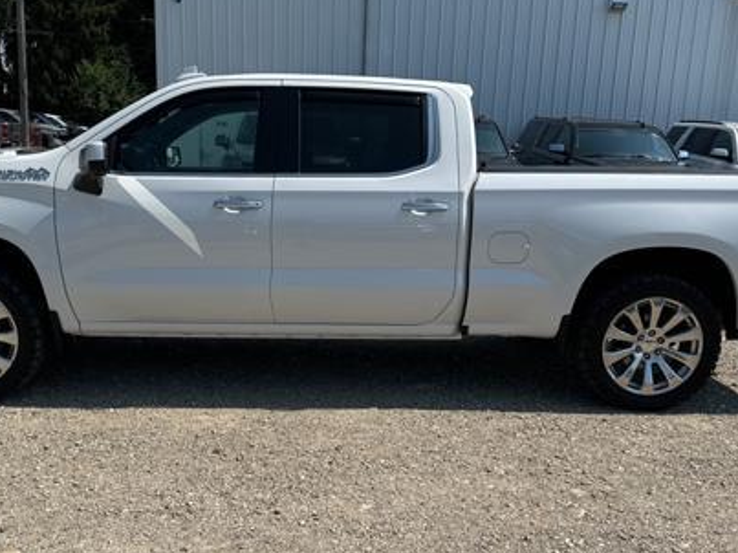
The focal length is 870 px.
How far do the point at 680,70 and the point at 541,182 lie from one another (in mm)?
14355

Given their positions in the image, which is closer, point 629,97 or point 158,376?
point 158,376

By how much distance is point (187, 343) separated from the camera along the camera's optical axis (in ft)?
21.0

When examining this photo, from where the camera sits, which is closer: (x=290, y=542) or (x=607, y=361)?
(x=290, y=542)

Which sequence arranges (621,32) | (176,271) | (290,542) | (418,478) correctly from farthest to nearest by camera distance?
1. (621,32)
2. (176,271)
3. (418,478)
4. (290,542)

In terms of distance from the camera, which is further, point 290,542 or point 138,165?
point 138,165

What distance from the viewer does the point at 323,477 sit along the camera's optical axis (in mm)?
4105

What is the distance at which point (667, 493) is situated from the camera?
4124mm

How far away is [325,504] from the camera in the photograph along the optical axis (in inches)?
151

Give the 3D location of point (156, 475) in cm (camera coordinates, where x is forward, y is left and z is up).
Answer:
(405, 101, -94)

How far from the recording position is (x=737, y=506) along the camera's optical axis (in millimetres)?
4008

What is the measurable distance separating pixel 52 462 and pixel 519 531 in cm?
224

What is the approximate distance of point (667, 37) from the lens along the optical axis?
17.8 m

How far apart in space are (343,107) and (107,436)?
2.26m

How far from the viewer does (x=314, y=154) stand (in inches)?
196

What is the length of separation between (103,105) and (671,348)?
42.3 meters

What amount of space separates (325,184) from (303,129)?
1.20 feet

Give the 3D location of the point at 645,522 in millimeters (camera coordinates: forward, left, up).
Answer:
(3807, -1202, -1074)

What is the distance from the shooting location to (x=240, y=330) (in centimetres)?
504

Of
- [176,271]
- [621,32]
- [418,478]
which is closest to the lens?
[418,478]

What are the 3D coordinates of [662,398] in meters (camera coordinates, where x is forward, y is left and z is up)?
(5.20, -1.72, -0.72)

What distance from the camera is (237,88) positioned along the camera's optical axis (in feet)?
16.4

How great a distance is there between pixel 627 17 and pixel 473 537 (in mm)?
15908
